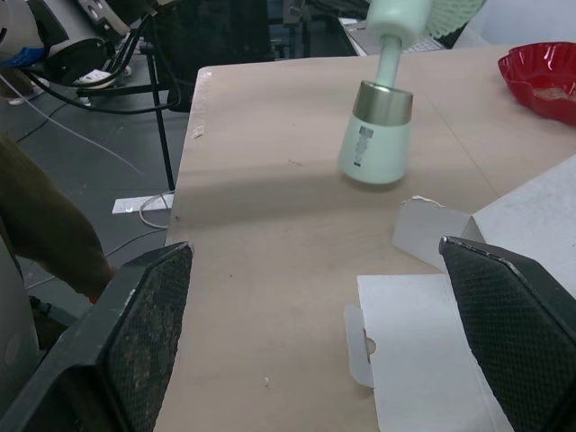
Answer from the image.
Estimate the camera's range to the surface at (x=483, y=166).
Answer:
44.2 cm
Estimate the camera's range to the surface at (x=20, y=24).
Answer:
24.6 cm
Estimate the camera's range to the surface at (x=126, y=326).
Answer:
6.2 cm
